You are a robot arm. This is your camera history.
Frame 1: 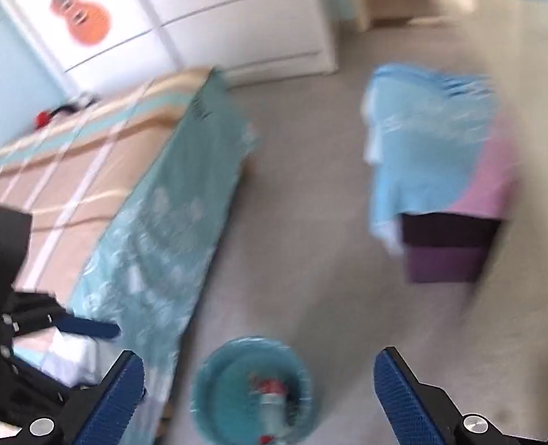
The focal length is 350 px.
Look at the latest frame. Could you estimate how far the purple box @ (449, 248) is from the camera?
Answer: 74.4 cm.
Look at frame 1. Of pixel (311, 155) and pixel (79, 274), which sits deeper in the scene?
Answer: Pixel (311, 155).
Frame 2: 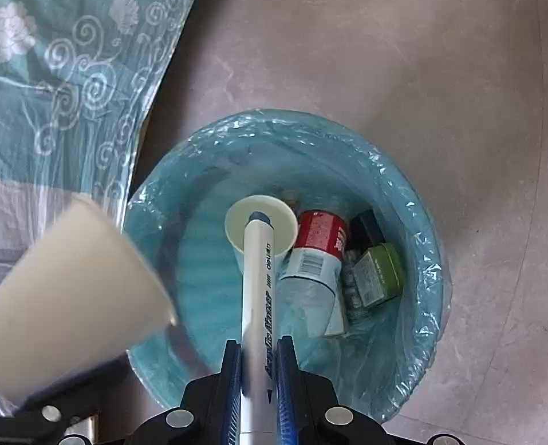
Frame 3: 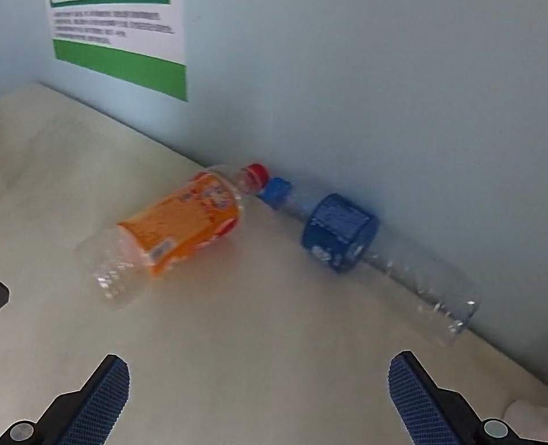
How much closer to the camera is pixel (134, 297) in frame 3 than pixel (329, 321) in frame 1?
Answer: 63.7 cm.
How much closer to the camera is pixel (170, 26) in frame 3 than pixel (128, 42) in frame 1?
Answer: 131.7 cm.
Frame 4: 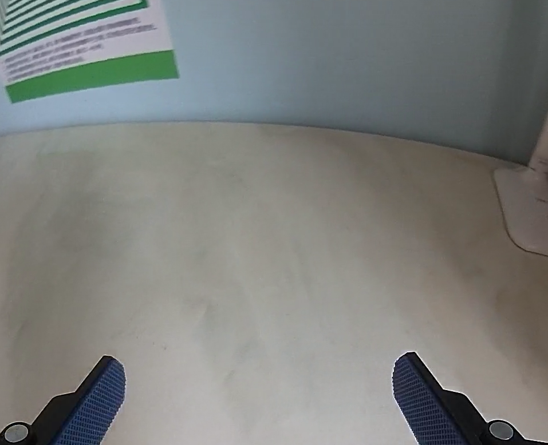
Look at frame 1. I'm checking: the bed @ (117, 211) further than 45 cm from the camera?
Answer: Yes.
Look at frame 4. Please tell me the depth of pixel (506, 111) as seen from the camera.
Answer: 39.9 cm.
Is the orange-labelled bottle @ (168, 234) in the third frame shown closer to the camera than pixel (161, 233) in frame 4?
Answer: Yes.
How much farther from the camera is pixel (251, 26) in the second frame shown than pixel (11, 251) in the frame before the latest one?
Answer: 22.9 cm.
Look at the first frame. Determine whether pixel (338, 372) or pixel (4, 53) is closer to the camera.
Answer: Pixel (338, 372).
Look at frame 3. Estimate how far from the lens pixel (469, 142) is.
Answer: 24.7 cm.
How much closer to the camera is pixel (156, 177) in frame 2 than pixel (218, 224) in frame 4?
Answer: 9.5 cm.
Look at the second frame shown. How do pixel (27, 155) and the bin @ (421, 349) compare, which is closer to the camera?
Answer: The bin @ (421, 349).
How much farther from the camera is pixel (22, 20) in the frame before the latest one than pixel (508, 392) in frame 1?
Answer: 31.9 cm.
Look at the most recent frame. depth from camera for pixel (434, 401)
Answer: 7.7 cm.
